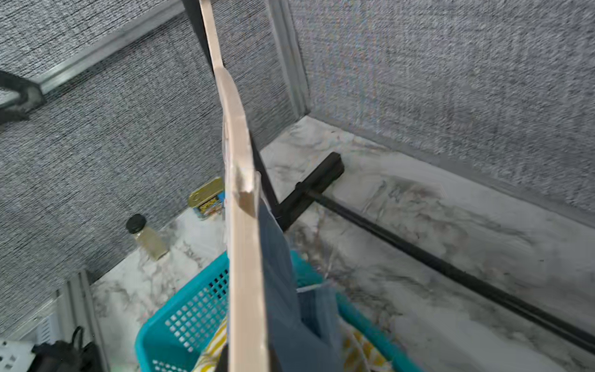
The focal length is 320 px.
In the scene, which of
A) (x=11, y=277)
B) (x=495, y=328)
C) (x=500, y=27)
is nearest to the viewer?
(x=495, y=328)

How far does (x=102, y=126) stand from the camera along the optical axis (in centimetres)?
63.4

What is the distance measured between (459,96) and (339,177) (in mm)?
260

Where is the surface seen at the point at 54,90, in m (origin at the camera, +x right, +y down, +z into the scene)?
(-0.480, -0.175, 0.552)

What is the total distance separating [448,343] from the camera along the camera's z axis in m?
0.46

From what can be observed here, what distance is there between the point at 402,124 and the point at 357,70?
152 mm

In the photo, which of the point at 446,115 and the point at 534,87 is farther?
the point at 446,115

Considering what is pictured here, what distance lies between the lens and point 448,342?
46.3 cm

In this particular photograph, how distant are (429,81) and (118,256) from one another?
2.644 feet

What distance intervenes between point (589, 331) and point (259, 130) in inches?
28.72

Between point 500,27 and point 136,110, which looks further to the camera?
point 136,110

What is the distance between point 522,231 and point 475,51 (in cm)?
27.2

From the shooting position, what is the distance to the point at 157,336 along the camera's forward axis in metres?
0.46

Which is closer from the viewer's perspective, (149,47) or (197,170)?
(149,47)

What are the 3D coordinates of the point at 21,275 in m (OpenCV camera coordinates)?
(-0.628, 0.191, 0.625)

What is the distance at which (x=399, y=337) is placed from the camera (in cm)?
48.0

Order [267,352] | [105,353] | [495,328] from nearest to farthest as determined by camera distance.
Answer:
[267,352] < [495,328] < [105,353]

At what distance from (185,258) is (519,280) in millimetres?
585

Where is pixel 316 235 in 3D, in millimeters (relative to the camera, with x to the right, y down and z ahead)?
(31, 90, 633)

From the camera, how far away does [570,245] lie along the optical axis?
518 millimetres

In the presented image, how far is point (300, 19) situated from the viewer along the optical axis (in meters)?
0.79

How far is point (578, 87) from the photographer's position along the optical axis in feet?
1.56

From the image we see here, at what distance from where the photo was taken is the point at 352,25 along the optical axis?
0.68 meters
